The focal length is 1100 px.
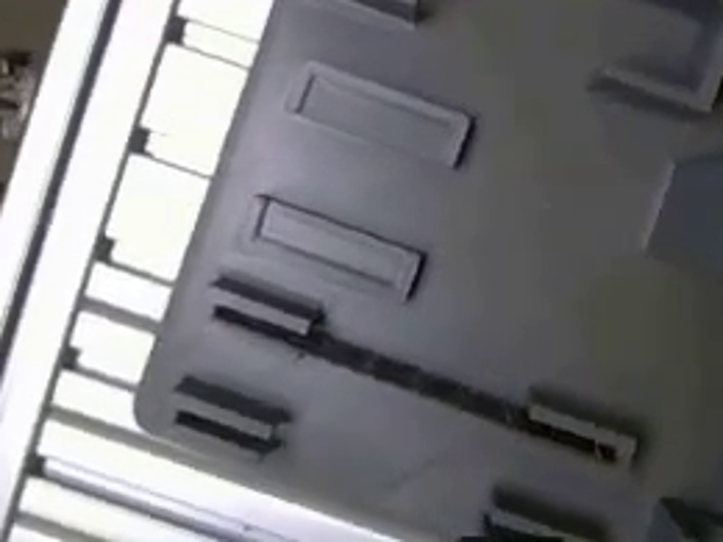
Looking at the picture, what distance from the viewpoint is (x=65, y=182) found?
1.266 feet

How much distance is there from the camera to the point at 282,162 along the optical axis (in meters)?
0.365

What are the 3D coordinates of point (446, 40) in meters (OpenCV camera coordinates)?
(0.028, -0.076, 0.360)

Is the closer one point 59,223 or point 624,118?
point 624,118

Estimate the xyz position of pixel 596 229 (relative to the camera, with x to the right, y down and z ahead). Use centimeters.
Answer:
(7.8, -1.4, 36.1)

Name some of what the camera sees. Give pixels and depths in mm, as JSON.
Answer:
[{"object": "grey fixture tray", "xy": [557, 215], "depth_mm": 362}, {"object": "thin dark strip", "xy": [379, 371], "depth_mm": 364}]

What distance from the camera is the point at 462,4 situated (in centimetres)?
35.9

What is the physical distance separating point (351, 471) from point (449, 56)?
0.142m

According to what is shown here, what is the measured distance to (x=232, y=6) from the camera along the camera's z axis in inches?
14.65

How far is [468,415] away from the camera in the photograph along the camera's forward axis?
1.208ft

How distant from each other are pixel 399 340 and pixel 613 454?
7.9cm

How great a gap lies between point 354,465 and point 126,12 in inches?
6.80

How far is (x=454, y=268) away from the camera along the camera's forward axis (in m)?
0.365

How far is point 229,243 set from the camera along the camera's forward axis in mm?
368

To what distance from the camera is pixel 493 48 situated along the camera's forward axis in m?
0.359

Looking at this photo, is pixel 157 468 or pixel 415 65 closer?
pixel 415 65

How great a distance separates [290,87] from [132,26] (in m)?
0.063
